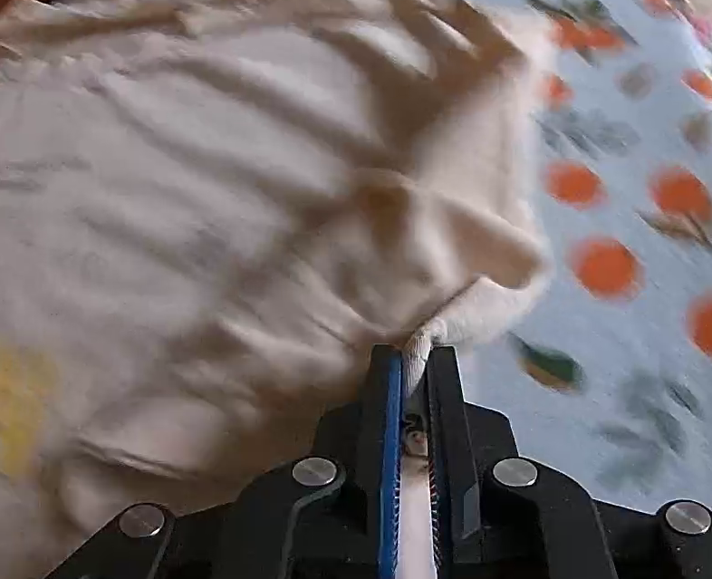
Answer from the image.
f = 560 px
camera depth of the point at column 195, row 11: 10.9 inches
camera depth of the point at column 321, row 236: 6.9 inches
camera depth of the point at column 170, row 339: 6.8 inches
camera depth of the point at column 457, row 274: 6.1 inches
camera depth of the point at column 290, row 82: 9.1 inches
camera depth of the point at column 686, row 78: 8.2 inches
